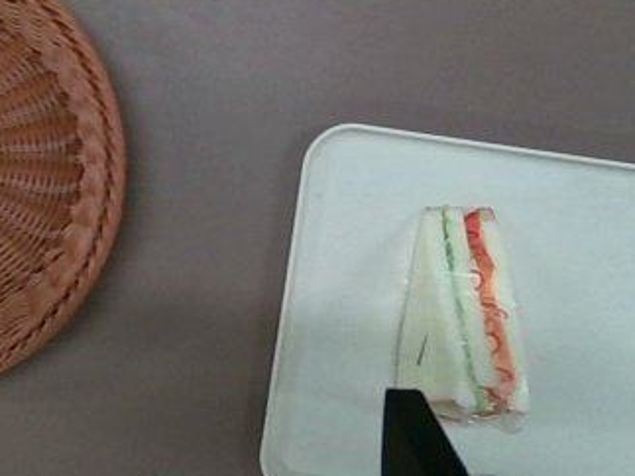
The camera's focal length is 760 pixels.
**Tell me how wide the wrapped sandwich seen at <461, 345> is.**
75mm.

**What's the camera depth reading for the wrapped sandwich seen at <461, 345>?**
451mm.

